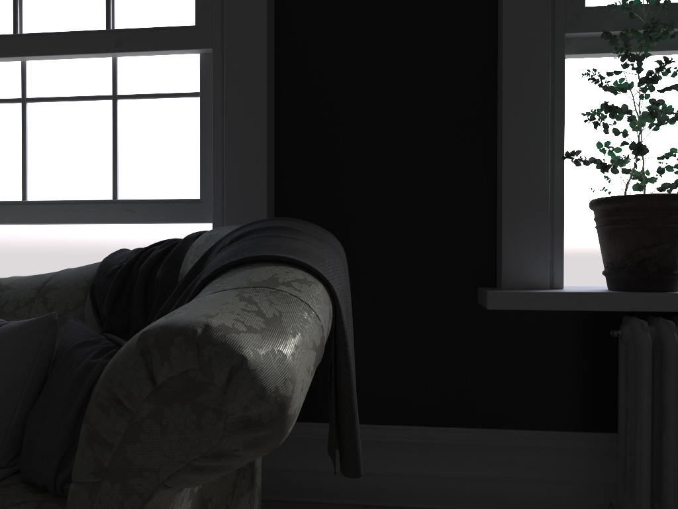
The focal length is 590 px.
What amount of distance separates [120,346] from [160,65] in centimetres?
146

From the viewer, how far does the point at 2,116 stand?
2638 millimetres

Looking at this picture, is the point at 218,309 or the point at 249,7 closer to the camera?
the point at 218,309

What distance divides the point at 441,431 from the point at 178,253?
1340mm

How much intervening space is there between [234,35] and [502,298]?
1.49 meters

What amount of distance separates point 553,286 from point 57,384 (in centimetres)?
176

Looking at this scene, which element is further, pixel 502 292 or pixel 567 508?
pixel 567 508

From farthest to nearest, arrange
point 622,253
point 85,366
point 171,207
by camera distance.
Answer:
point 171,207 > point 622,253 > point 85,366

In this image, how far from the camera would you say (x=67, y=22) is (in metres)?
2.54

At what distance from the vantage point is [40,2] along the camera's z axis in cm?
255

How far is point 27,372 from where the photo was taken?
1555 millimetres

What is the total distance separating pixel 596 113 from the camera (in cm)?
232

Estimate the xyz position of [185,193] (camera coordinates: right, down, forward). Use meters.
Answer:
(-0.67, -0.31, 2.54)

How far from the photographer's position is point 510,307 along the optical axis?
213 centimetres

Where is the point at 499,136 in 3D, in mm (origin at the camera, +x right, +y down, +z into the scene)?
(641, -519, 2343)

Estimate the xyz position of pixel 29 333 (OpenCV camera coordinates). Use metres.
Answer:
(-0.82, 0.18, 1.56)

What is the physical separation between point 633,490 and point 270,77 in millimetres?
2100

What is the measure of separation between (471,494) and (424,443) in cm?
28

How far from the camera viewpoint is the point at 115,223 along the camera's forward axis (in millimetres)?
2553

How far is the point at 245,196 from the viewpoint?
2398mm

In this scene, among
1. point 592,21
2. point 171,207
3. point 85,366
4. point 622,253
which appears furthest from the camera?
point 171,207

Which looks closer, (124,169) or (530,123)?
(530,123)

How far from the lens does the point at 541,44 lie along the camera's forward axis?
88.6 inches
